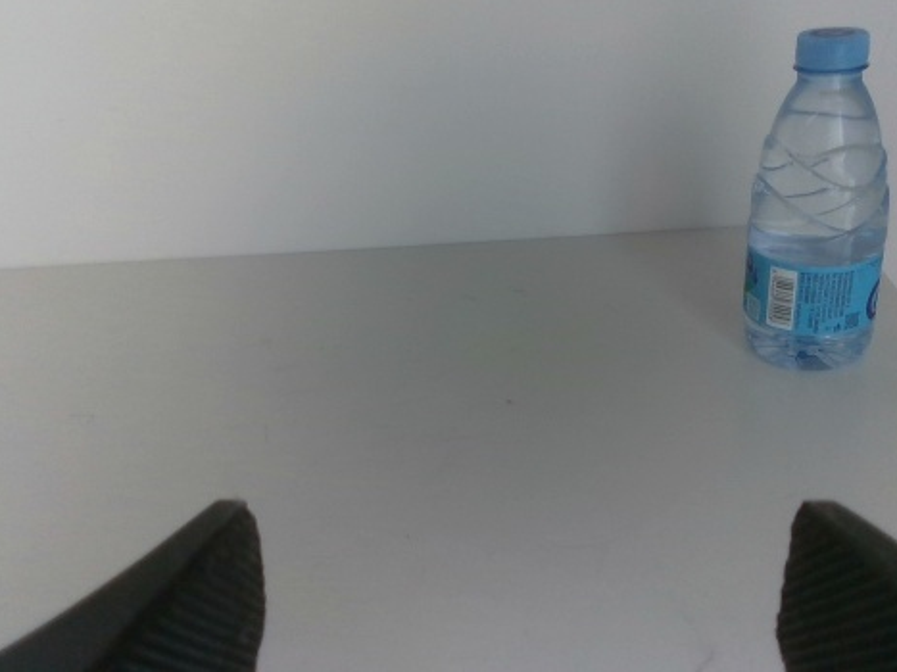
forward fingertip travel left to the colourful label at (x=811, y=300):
12 inches
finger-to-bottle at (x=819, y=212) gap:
13 inches
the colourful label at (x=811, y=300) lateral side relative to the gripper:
right
